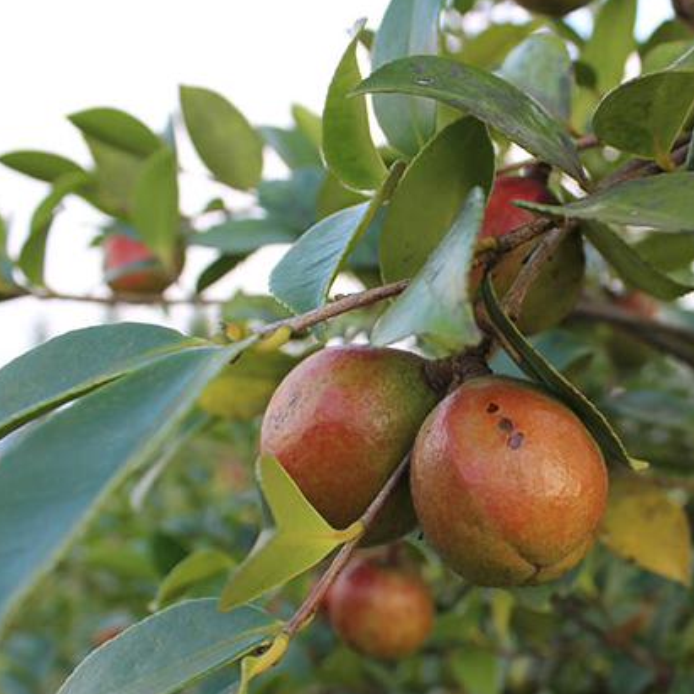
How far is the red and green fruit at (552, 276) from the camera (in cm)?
29.9
